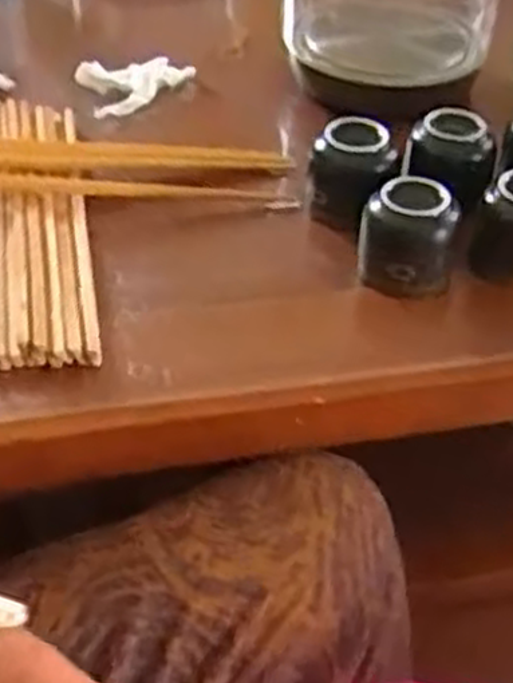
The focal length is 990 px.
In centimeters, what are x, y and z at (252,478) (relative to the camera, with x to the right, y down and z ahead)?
(-0.2, 6.6, 47.9)

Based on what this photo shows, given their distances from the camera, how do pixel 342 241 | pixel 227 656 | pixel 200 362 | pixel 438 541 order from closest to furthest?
pixel 227 656, pixel 200 362, pixel 342 241, pixel 438 541

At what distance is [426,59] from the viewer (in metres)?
0.676

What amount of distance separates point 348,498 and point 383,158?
0.661ft

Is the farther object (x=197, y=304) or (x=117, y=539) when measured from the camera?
(x=197, y=304)

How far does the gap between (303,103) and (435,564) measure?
1.089 feet

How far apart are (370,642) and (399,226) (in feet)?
0.687

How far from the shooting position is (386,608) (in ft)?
1.589

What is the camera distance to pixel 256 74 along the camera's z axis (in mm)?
722

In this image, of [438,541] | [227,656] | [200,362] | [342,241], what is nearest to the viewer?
[227,656]

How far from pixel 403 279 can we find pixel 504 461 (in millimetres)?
259

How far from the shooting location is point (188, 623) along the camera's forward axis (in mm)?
437

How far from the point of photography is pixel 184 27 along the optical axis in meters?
0.907

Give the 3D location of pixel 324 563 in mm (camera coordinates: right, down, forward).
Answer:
(32, 102, 453)

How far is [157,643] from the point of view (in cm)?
43.6

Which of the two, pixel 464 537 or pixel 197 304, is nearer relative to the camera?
pixel 197 304

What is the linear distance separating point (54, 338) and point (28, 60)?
1.446 ft

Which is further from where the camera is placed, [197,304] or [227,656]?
[197,304]

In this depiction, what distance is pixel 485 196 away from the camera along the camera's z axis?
0.540 m

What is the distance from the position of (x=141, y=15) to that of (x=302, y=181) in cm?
38.4

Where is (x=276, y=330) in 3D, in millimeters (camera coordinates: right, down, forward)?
(11, -6, 507)

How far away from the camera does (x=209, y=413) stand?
466 mm

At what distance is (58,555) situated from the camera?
0.465 meters
